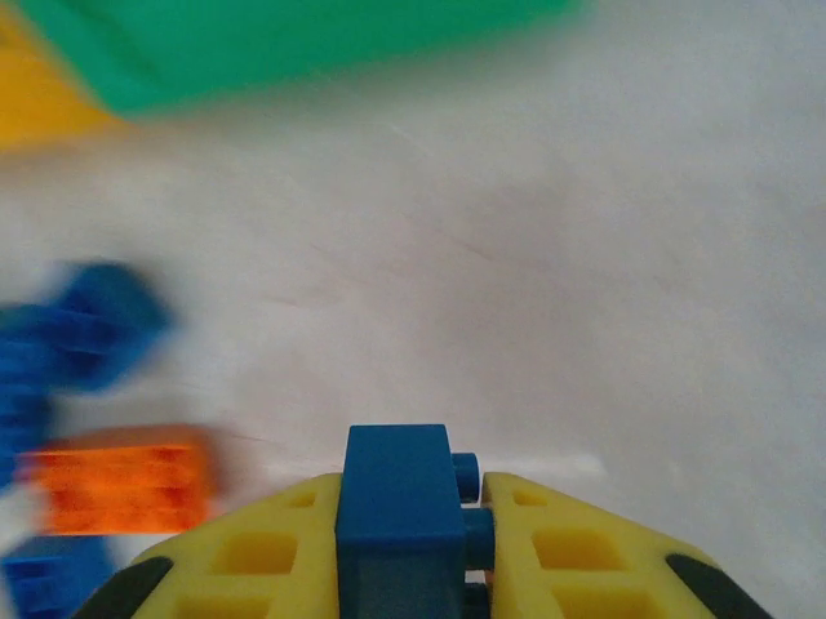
Order the green container at <147, 54> and the orange lego at <142, 477> by distance to the camera: which is closest? the green container
how wide would u say the orange lego at <142, 477> is
Roughly is fine. about 0.04 m
Distance of the small blue studded plastic brick at <53, 573> relative to the orange lego at <142, 477>? Roughly is fine. about 0.05 m
